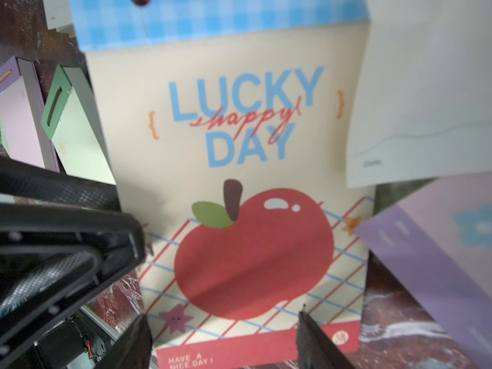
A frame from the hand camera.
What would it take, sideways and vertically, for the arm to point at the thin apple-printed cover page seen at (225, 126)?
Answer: Needs 0 cm right and 7 cm up to point at the thin apple-printed cover page seen at (225, 126).
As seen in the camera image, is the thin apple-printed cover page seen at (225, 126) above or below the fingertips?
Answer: In the camera image, the thin apple-printed cover page seen at (225, 126) is above the fingertips.
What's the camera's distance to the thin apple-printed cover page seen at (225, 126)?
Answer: Close to 7 cm.
